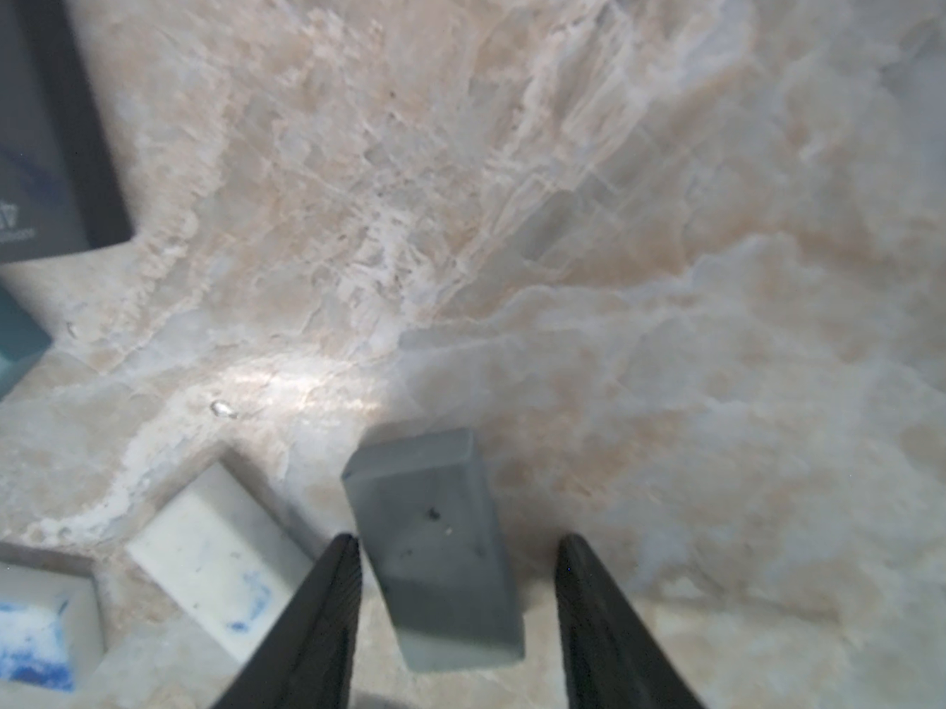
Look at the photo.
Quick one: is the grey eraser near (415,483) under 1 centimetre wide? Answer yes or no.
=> no
